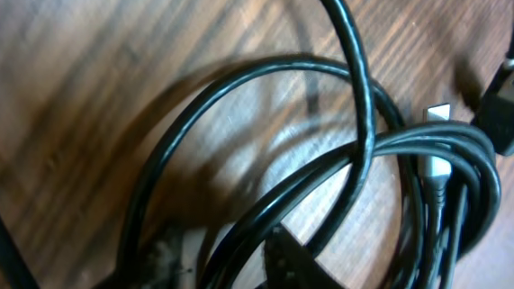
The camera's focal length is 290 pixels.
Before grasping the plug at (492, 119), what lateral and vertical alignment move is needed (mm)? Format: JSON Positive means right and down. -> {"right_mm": 101, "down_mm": -27}
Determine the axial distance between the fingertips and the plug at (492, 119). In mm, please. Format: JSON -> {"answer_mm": 29}
